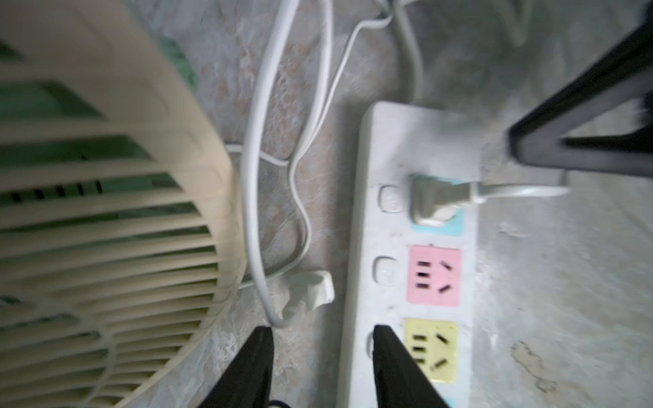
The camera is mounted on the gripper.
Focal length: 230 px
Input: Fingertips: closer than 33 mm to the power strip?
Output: nope
